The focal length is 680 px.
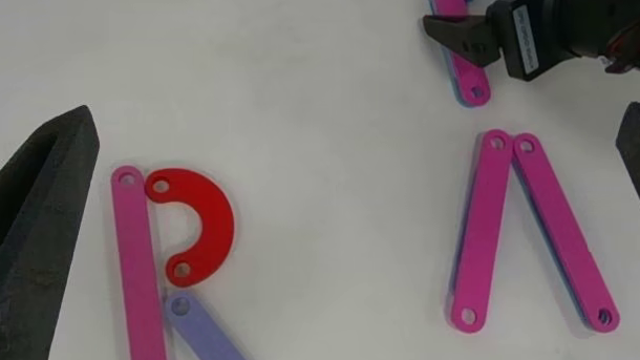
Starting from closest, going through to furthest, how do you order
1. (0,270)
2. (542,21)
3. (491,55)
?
(0,270)
(542,21)
(491,55)

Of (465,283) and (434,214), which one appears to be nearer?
(465,283)

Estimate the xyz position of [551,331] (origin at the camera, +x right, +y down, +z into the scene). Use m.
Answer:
(0.138, 0.090, 0.408)

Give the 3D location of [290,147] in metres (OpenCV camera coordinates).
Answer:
(-0.019, -0.021, 0.422)

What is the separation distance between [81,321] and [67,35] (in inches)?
7.15

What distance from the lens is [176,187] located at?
39.6cm

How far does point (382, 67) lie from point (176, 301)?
0.205 m

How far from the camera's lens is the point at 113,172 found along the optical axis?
0.396 metres

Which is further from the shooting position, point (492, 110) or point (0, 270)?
point (492, 110)

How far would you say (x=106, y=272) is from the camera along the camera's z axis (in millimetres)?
374

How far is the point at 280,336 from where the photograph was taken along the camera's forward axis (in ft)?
1.243

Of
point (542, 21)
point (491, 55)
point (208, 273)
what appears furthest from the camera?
point (491, 55)

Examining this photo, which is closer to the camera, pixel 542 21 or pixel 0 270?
pixel 0 270

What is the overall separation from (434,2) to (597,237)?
19.3 cm

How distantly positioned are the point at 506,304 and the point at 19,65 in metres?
0.330

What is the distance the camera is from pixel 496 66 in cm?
47.5

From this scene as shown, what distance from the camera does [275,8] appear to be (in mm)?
458

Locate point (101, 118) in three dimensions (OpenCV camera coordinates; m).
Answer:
(-0.132, -0.038, 0.407)

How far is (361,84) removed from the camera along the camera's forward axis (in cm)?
44.9

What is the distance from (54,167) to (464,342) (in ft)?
1.086

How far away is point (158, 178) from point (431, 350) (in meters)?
0.186

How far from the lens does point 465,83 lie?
0.455 meters

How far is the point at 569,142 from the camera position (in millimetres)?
461
